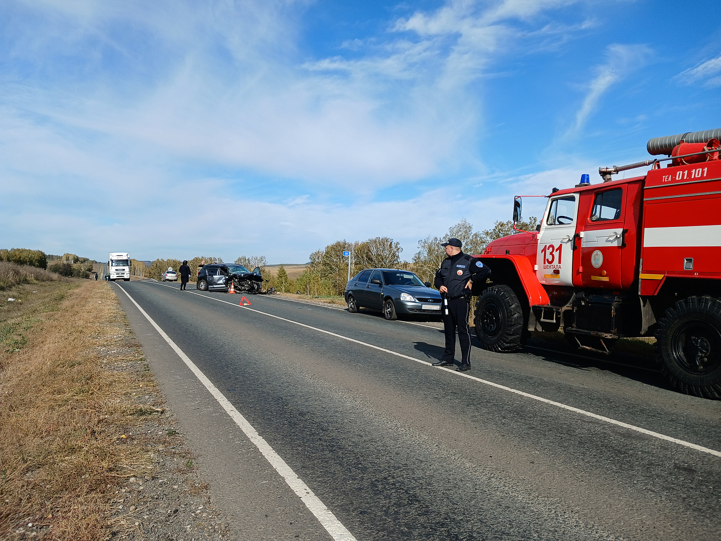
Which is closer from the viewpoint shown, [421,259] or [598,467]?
[598,467]

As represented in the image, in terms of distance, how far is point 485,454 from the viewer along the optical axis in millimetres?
4168

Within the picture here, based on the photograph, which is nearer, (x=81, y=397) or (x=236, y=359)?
(x=81, y=397)

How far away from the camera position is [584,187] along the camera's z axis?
8211 millimetres

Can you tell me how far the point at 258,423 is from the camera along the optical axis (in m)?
5.04

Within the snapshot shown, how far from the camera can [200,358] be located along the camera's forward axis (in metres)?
8.65

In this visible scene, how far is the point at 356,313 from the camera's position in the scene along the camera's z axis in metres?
17.8

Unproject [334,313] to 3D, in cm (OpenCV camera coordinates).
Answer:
(-92, 154, 1769)

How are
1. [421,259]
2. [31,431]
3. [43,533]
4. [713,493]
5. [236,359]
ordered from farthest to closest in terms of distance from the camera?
[421,259], [236,359], [31,431], [713,493], [43,533]

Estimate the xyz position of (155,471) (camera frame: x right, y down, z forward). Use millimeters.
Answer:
(-1574, 1542, 3773)

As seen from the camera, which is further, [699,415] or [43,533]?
[699,415]

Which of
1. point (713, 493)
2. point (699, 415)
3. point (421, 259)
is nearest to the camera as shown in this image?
point (713, 493)

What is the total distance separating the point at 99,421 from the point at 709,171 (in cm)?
746

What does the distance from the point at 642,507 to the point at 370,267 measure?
4198 centimetres

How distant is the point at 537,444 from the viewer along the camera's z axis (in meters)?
4.39

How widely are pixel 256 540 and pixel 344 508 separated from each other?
638mm

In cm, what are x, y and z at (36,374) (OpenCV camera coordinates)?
(-450, 144, 683)

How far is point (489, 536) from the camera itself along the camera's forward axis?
290cm

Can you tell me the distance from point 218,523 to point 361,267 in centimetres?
4196

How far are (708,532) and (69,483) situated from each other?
4.11 m

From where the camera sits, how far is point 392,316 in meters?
15.4

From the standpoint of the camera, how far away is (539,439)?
452 cm

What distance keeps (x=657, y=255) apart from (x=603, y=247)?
100 centimetres
